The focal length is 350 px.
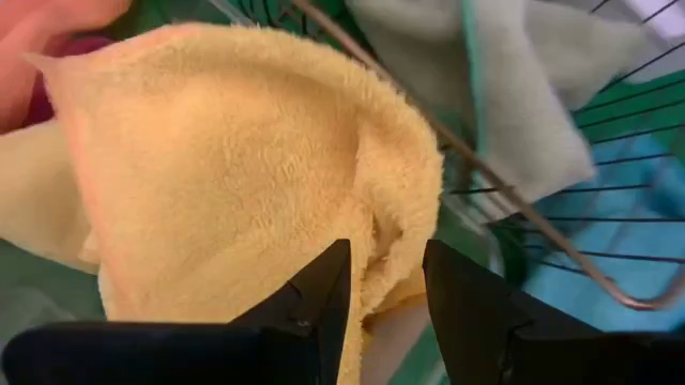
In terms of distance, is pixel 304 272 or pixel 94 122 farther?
pixel 94 122

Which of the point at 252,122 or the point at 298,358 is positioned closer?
the point at 298,358

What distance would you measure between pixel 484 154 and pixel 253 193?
5.42 inches

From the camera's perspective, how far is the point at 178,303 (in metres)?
0.119

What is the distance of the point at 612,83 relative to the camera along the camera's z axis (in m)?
0.304

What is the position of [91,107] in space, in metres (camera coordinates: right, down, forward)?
(-0.090, -0.031, 0.121)

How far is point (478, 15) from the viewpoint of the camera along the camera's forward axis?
173mm

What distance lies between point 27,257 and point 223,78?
0.628 ft

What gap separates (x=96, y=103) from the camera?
0.121 m

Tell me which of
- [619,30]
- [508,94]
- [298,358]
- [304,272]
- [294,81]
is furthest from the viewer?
[619,30]

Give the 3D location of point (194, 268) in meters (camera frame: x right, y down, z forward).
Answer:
(-0.053, 0.026, 0.121)

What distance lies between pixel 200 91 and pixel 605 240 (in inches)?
10.76

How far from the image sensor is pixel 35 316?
20.5 centimetres

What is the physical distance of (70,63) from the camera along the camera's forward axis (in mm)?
118

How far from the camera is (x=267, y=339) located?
3.6cm

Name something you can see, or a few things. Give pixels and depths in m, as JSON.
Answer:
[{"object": "yellow towel", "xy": [237, 170], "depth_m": 0.123}]

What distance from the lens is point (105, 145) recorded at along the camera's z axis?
12.0 cm

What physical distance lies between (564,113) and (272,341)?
0.202m
